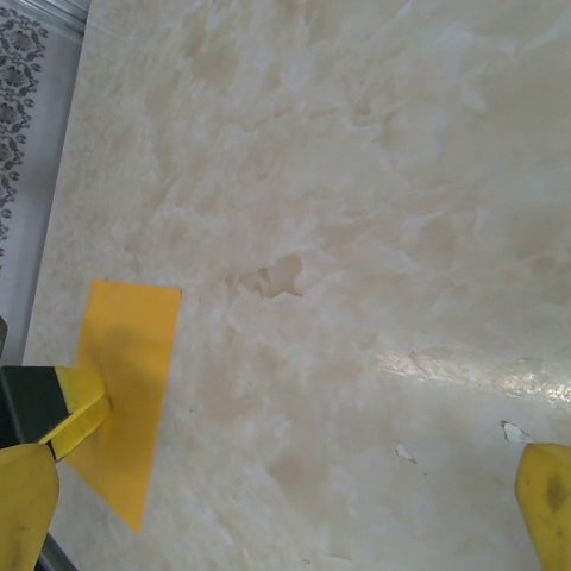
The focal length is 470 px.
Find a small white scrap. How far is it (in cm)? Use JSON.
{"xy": [513, 433], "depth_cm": 18.2}
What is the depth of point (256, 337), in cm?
30.3
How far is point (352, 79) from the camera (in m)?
0.278
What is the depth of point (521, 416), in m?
0.181
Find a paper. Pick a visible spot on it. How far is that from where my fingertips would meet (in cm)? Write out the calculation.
Where the fingertips would meet: at (287, 467), depth ≈ 9.3 cm
Paper: at (130, 320), depth ≈ 43.7 cm
Ahead = object depth − fingertip depth = 43.7 − 9.3 = 34.4 cm
Right of the fingertips ≈ -14.5 cm
Down from the fingertips ≈ -0.7 cm
Distance = √(ahead² + right² + down²) = √(34.4² + (-14.5)² + (-0.7)²) = 37.3 cm
